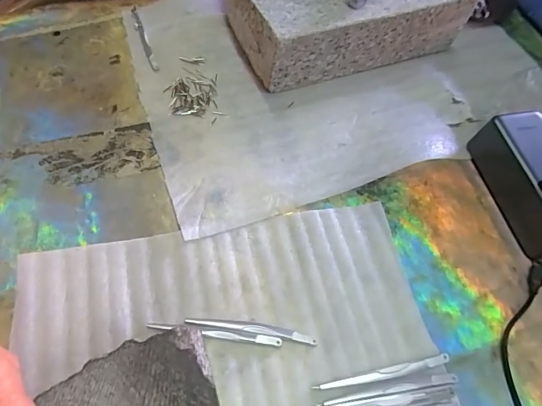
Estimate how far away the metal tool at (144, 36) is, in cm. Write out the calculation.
Opposite edges: (132, 8), (156, 71)
Physical span parallel to the image plane: about 7.9 cm
Span in pixels = sqrt((156 - 132)^2 + (71 - 8)^2) = 67 px
Focal length: about 390 px
Depth = focal length * physical span / span in pixels = 390 * 7.9 / 67 = 46.0 cm
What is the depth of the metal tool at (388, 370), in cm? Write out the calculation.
Opposite edges: (314, 389), (448, 356)
Physical span parallel to the image plane: about 10.4 cm
Span in pixels = sqrt((448 - 314)^2 + (389 - 356)^2) = 138 px
Depth = focal length * physical span / span in pixels = 390 * 10.4 / 138 = 29.4 cm
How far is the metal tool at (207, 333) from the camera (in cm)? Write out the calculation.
Opposite edges: (147, 324), (282, 342)
Physical span parallel to the image plane: about 10.5 cm
Span in pixels = sqrt((282 - 147)^2 + (342 - 324)^2) = 136 px
Depth = focal length * physical span / span in pixels = 390 * 10.5 / 136 = 30.1 cm
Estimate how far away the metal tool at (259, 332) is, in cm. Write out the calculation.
Opposite edges: (186, 319), (316, 342)
Physical span parallel to the image plane: about 10.4 cm
Span in pixels = sqrt((316 - 186)^2 + (342 - 319)^2) = 132 px
Depth = focal length * physical span / span in pixels = 390 * 10.4 / 132 = 30.7 cm
